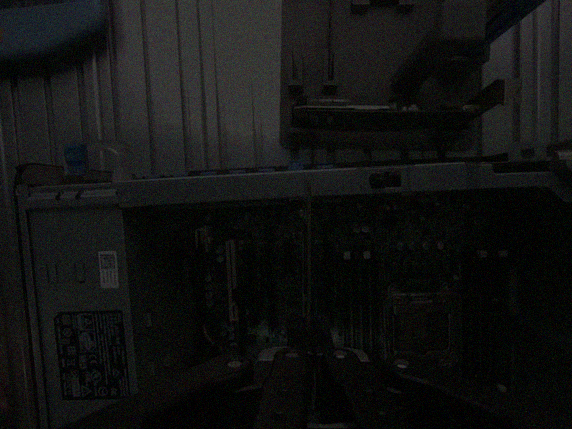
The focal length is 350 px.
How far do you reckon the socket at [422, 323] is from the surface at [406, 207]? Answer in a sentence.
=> It comes to 4.9 in.
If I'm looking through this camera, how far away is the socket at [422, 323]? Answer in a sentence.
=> That's 14.6 in.
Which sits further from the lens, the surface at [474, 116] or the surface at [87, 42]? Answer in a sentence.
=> The surface at [87, 42] is the farther one.
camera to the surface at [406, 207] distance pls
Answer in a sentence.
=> I'd estimate 14.4 in.
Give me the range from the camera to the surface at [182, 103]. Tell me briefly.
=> Depth: 15.3 in.
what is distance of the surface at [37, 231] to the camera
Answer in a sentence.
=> Its depth is about 9.2 in.
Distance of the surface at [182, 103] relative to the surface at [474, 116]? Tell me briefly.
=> Just about 11.6 in.
